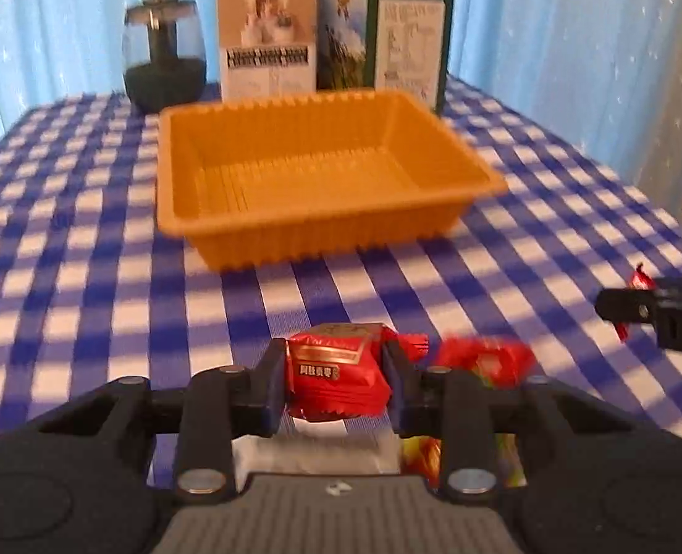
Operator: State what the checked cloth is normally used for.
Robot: It is normally used to cover and protect a table.
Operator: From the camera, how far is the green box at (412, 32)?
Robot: about 518 mm
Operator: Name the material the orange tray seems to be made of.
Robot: It seems to be made of plastic.
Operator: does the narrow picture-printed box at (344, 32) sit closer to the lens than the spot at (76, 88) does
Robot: yes
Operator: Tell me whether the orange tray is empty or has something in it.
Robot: The orange tray looks empty.
